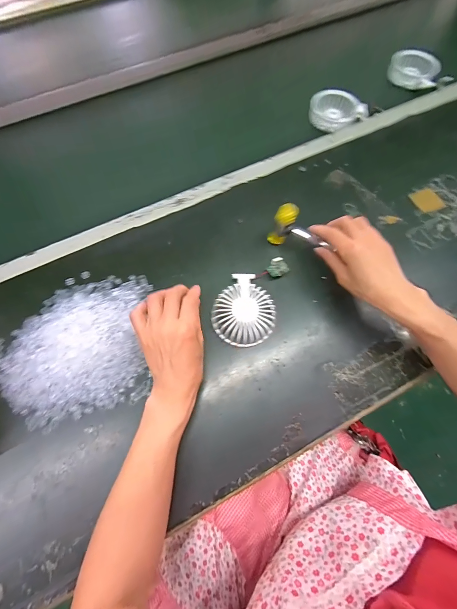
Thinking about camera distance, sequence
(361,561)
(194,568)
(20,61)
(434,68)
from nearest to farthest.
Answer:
(361,561)
(194,568)
(434,68)
(20,61)

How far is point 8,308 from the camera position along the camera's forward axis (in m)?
0.419

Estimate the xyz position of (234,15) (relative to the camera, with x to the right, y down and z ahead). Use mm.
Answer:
(22, -1049, 1028)

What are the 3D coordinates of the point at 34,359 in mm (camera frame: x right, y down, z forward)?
(-249, 70, 364)

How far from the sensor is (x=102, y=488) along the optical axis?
0.331m

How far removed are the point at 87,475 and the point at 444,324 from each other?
0.456 meters

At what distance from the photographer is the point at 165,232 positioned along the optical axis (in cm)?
45.5

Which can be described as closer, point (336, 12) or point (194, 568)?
point (194, 568)

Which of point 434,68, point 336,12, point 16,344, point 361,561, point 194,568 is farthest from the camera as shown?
point 336,12

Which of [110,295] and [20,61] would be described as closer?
[110,295]

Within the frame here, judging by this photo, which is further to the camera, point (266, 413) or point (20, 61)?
point (20, 61)

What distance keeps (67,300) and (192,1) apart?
1.238m

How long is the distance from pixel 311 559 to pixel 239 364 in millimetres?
208

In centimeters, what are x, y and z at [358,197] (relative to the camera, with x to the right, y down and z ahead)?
(22.3, -18.2, 48.5)

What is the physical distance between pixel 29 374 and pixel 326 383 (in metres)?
0.386

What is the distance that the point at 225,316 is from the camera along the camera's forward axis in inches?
15.01

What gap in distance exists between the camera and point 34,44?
980 mm

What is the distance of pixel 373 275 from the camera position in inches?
13.55

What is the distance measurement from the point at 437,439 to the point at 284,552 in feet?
3.132

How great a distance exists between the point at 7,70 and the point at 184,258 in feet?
3.660

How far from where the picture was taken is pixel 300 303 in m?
0.418

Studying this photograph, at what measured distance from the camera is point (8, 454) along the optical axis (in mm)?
342

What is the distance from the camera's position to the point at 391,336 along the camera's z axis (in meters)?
0.406
